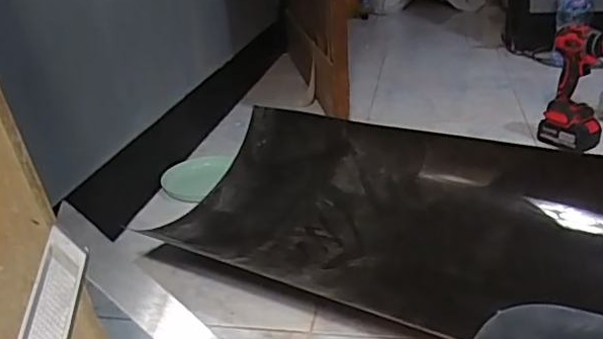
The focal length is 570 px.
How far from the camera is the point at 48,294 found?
26.0cm

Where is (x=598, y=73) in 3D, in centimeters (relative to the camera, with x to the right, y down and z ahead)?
(93.7, -30.3, 173.9)

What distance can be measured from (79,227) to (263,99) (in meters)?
1.622

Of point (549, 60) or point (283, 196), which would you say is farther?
point (549, 60)

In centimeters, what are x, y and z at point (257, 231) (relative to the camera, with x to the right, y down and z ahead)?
(-7.1, 10.1, 93.2)

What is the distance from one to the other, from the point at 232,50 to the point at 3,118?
1.786 metres

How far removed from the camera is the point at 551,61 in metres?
1.846

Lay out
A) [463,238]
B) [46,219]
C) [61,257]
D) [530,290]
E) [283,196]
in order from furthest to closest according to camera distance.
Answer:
[283,196], [463,238], [530,290], [46,219], [61,257]

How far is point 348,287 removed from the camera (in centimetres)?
77.2

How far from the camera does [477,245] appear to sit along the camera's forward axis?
2.707 feet

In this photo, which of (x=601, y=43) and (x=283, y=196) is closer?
(x=283, y=196)

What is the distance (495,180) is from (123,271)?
0.694 metres

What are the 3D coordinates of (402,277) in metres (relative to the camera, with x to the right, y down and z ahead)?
(0.146, 0.157, 0.807)

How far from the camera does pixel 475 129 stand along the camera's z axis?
141.0 centimetres

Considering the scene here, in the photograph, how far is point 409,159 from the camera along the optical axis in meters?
0.938

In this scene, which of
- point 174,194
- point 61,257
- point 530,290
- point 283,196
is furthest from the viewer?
point 174,194

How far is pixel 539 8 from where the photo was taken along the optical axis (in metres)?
2.005

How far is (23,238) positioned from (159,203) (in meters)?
0.677

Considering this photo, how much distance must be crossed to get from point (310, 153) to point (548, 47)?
52.47 inches

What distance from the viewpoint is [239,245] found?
34.83 inches

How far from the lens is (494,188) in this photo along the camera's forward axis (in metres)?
0.853

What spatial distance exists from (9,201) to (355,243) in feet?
1.811

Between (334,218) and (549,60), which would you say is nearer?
(334,218)
